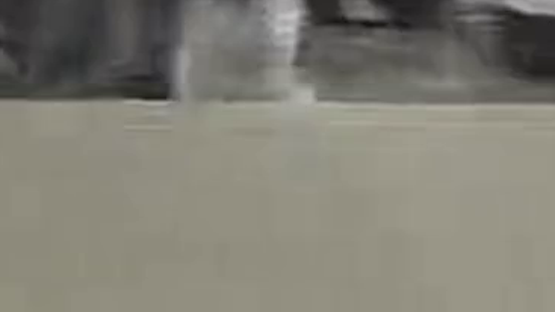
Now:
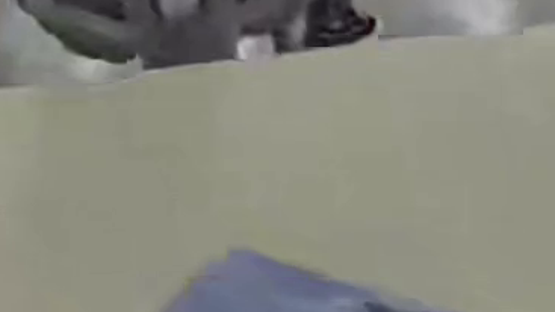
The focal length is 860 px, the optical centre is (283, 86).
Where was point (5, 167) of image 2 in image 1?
out of view
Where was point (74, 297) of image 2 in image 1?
out of view
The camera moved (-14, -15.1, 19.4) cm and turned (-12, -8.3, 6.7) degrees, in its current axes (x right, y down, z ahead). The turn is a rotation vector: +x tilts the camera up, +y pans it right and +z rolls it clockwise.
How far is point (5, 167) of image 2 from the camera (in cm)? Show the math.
Match in image 1: out of view, so can't triangulate
Depth ≈ 78.8 cm
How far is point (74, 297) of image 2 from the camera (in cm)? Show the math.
Match in image 1: out of view, so can't triangulate
Depth ≈ 60.8 cm
